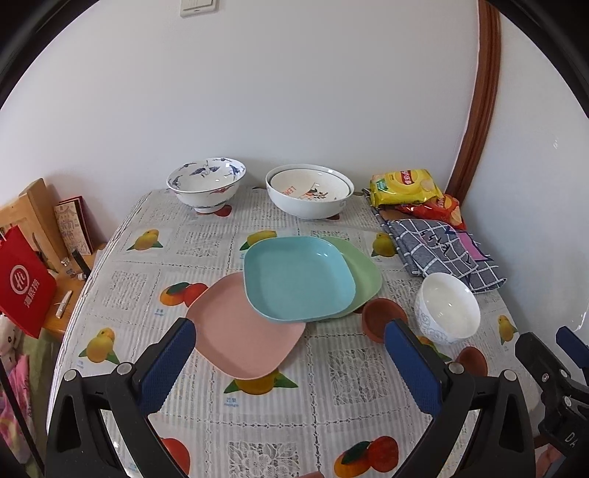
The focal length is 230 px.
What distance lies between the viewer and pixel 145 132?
44.0cm

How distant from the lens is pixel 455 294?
305 millimetres

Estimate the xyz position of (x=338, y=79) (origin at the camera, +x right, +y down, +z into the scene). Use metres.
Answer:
(0.113, -0.421, 0.411)

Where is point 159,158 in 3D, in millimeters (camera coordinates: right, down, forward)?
(-353, -263, 498)

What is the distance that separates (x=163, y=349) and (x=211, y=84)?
557mm

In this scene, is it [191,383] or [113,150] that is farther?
[113,150]

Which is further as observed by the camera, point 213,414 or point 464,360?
point 464,360

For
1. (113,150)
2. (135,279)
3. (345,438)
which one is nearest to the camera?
(345,438)

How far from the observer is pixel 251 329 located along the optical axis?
288mm

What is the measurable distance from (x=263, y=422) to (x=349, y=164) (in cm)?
60.5

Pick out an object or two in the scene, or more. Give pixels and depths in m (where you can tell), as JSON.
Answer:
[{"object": "blue plate", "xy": [298, 276], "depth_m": 0.320}, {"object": "plain white bowl", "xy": [447, 309], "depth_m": 0.306}, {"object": "green plate", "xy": [364, 272], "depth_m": 0.359}, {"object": "red bag", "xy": [22, 283]}, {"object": "blue-patterned bowl", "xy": [206, 184], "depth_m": 0.521}, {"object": "wooden chair", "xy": [33, 213]}]

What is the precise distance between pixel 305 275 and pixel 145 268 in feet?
0.927

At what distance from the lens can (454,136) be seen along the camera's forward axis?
0.501 m

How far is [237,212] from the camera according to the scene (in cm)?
48.7

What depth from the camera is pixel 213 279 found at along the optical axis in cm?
35.0

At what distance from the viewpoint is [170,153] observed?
0.494m

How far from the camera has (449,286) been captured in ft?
1.022

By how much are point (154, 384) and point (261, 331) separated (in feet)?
0.753
